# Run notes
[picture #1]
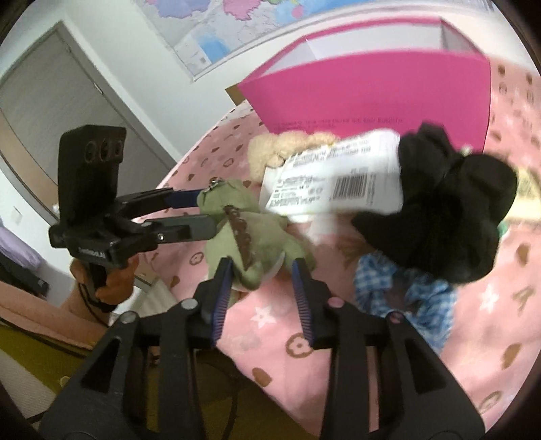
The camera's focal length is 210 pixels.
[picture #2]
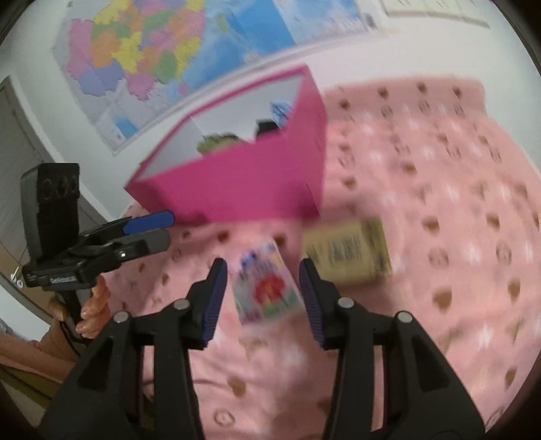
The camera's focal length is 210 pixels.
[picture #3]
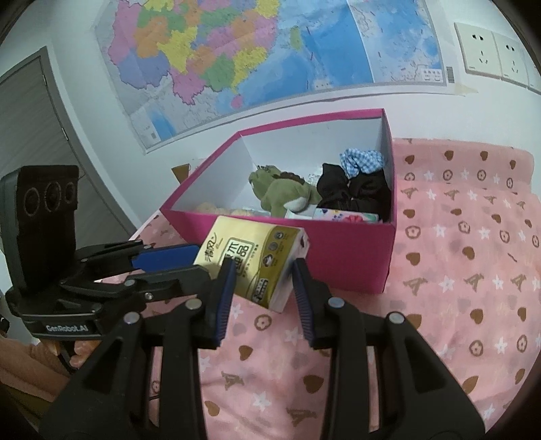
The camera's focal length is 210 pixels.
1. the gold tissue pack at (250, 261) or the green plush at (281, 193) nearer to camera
the gold tissue pack
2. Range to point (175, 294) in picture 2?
23.0 cm
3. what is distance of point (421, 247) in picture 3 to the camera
19.0 cm
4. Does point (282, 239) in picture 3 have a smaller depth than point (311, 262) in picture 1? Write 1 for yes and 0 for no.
1
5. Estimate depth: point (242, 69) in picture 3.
33.6 cm
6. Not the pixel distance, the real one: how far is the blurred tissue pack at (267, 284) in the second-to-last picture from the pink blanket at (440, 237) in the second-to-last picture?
15.8 cm
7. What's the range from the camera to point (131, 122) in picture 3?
61.6 cm
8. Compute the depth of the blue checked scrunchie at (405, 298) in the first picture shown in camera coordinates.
9.6 cm
